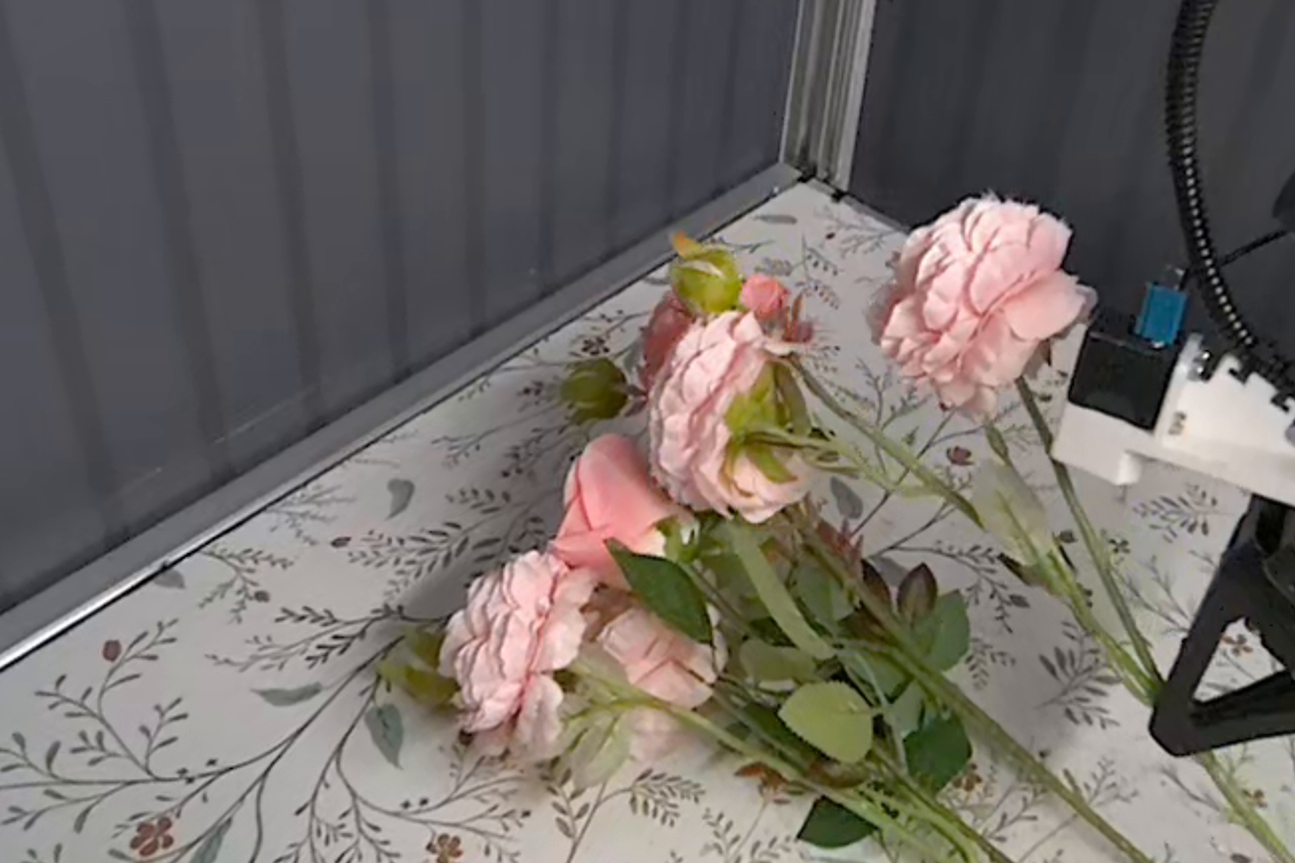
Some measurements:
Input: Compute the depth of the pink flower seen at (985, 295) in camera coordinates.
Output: Roughly 17.8 inches.
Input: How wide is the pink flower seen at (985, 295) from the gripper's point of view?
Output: I'd estimate 2.8 inches.
